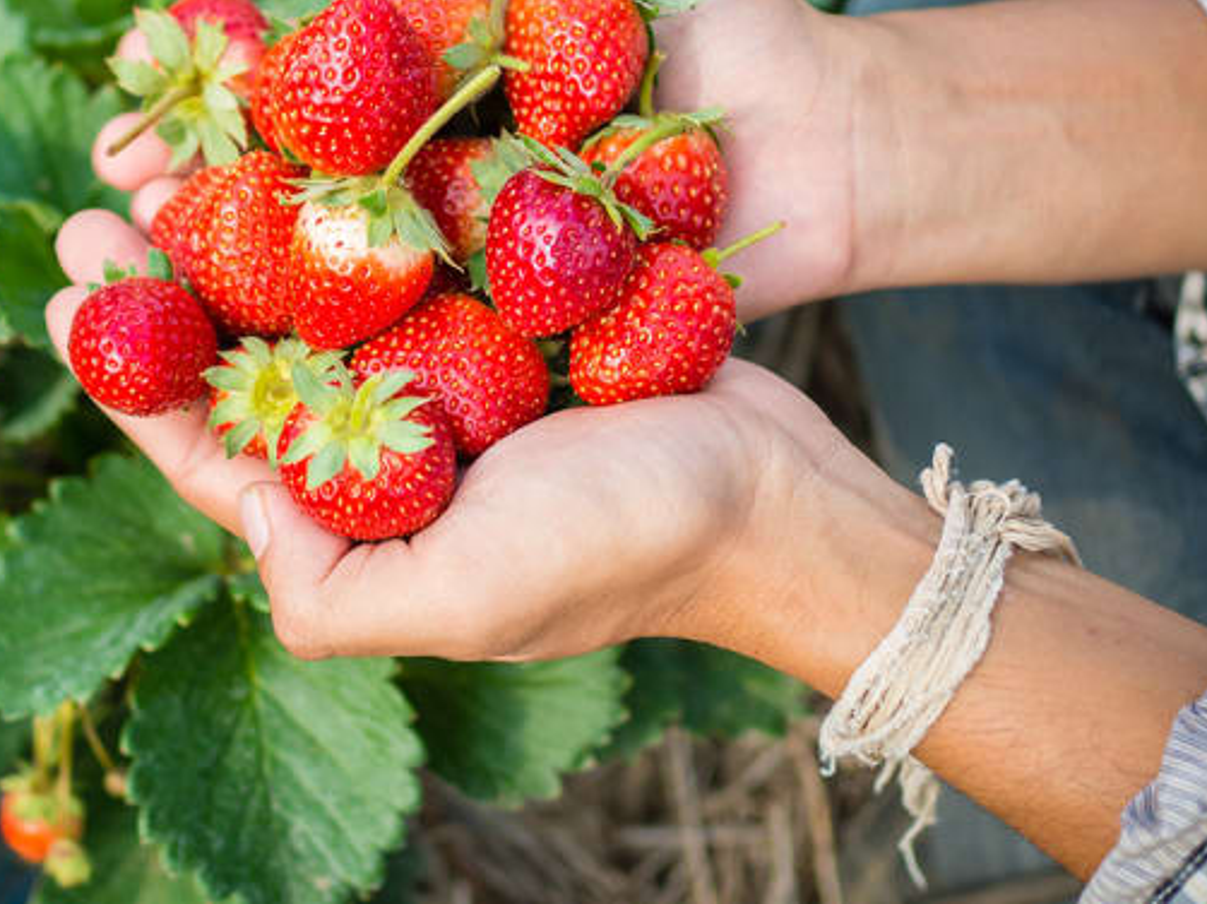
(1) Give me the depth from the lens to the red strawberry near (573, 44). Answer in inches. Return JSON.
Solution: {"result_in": 15.8}
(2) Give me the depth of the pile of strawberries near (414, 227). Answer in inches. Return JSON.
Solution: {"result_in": 15.4}
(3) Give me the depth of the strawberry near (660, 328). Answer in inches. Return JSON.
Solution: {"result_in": 15.2}
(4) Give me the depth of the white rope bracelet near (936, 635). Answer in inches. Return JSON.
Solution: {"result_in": 14.5}
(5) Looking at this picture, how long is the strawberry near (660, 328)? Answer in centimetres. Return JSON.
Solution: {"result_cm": 5.5}
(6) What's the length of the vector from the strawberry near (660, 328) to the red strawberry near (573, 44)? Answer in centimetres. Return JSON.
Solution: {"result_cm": 6.5}
